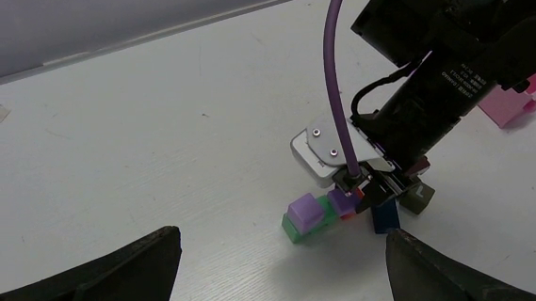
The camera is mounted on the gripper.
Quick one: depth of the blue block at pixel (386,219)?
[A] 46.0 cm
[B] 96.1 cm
[A]
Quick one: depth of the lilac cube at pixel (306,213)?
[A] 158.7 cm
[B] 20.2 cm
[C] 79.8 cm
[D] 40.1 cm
[D]
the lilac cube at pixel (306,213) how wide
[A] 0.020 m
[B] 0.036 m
[B]
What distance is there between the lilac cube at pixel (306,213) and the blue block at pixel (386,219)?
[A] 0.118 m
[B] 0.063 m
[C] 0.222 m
[A]
